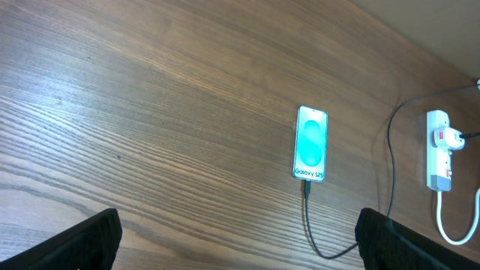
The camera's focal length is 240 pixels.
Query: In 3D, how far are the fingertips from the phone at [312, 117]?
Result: about 0.431 m
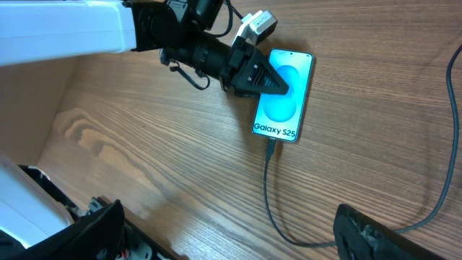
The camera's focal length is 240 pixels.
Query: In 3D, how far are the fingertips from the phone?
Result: about 0.293 m
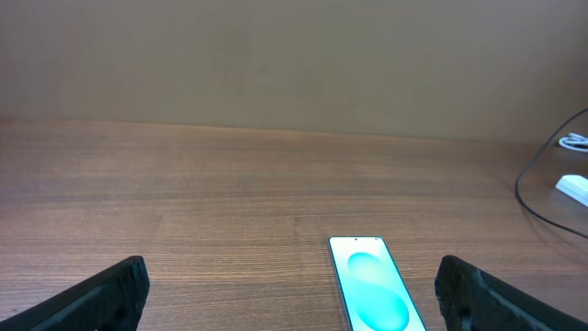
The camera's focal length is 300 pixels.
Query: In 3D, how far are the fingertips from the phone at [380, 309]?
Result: about 0.230 m
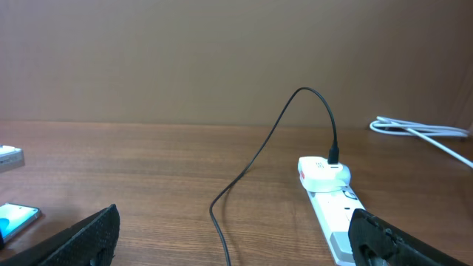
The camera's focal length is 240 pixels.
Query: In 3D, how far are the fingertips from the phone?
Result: about 0.396 m
